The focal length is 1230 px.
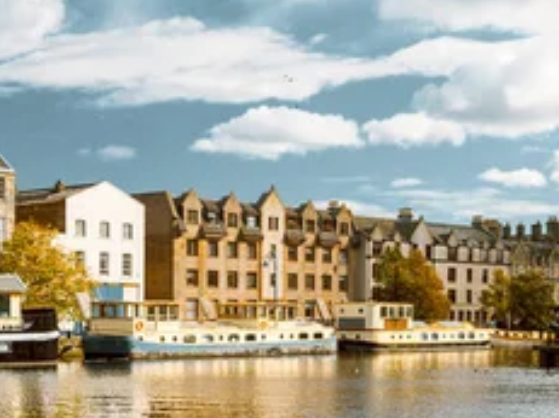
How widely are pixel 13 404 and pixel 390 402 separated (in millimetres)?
14330

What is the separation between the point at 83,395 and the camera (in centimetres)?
4994

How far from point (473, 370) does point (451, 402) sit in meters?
27.7

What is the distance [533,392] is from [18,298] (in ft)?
105

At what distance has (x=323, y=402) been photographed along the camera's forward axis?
47495 mm

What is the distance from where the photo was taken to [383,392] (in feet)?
176

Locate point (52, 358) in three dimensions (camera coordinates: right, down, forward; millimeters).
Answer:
(-13171, 8730, 71960)

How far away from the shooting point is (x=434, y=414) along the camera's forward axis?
42.4m

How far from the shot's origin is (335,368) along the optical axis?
7708cm

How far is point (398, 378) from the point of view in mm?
66648

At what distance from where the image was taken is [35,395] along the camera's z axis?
49.2 metres

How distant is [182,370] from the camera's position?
71.1 meters

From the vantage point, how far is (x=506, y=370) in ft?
249

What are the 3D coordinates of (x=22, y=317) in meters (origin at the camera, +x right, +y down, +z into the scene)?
(-15.08, 6.45, 73.27)

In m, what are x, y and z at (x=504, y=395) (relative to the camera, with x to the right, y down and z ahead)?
(9.78, 8.10, 52.98)
